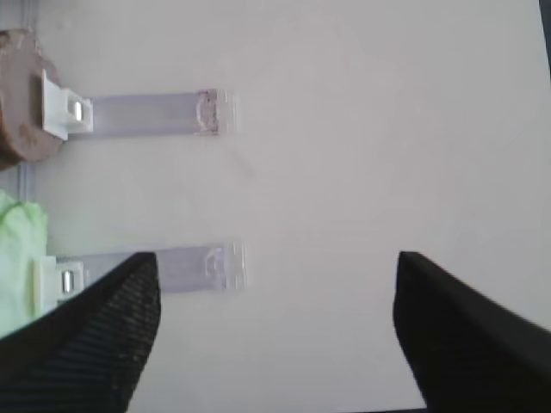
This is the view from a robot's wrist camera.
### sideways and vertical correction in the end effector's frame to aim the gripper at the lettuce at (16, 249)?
You'd move 15.9 centimeters left and 6.0 centimeters down.

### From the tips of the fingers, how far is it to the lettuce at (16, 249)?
The gap is 21.2 centimeters.

